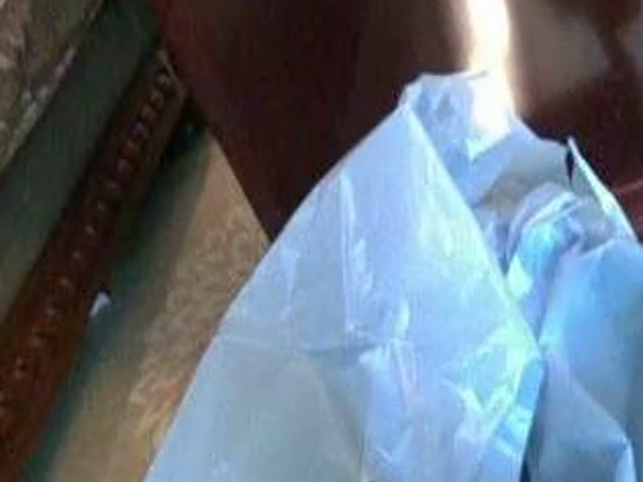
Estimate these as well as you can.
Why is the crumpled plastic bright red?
It isn't red; it's pale bluish white.
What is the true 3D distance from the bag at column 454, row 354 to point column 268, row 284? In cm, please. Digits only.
7.9
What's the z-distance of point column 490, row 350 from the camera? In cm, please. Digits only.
21.2
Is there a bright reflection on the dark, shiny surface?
Yes, a bright streak of light reflects off the dark surface.
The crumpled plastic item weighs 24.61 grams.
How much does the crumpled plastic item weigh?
The crumpled plastic item weighs 24.61 grams.
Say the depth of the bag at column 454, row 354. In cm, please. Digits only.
21.6
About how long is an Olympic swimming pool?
50 metres
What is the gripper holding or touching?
No gripper can be seen in the photo, so nothing is shown being held or touched by one.
